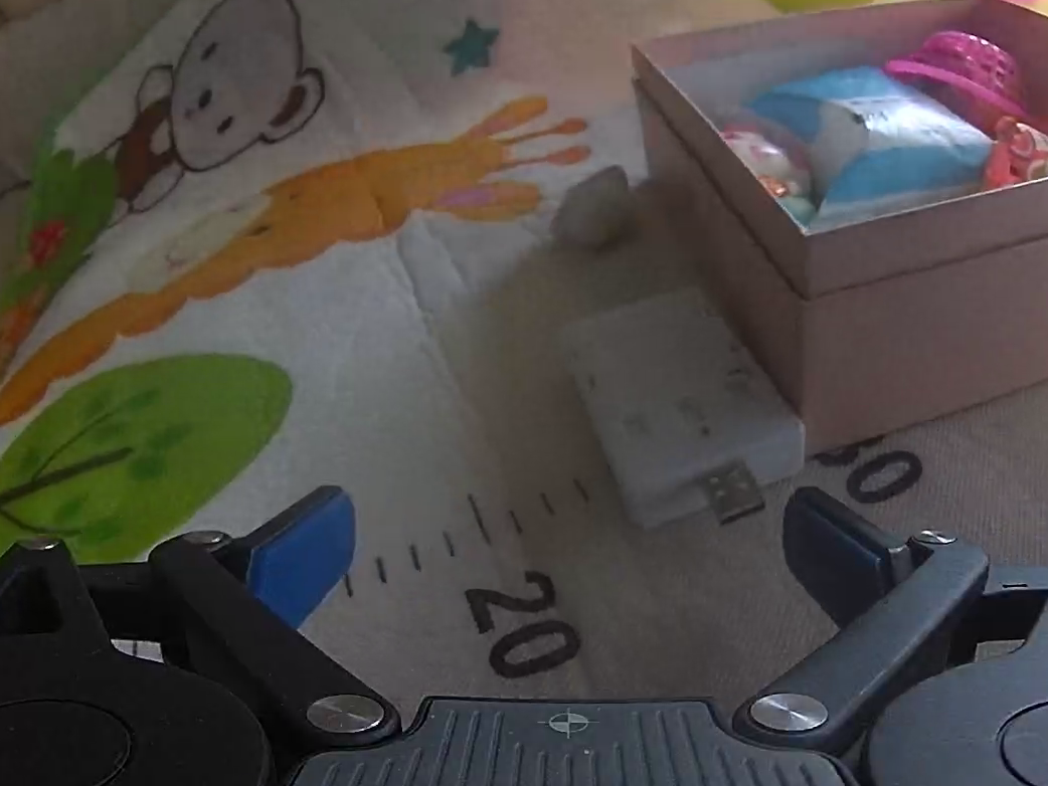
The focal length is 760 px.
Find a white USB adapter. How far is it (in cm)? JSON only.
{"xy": [680, 409], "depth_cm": 20.0}
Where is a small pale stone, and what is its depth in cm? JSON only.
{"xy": [591, 218], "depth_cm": 30.9}
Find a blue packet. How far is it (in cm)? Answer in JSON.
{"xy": [876, 133], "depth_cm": 25.5}
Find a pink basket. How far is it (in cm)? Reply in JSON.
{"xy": [962, 67], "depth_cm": 28.3}
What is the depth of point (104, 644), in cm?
6.5
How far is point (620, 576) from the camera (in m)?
0.180
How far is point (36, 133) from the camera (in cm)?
100.5
